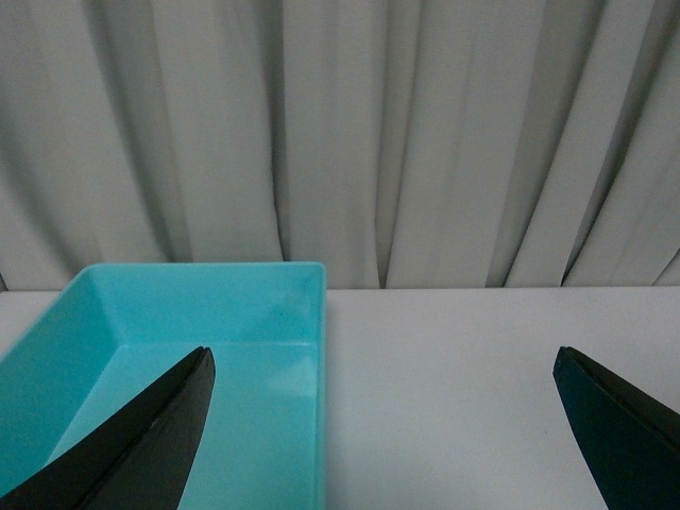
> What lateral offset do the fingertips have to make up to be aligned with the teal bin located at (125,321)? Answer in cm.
23.8 cm left
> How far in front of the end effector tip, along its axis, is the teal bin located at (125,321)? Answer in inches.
about 11.1 in
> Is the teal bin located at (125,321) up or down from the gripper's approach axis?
down
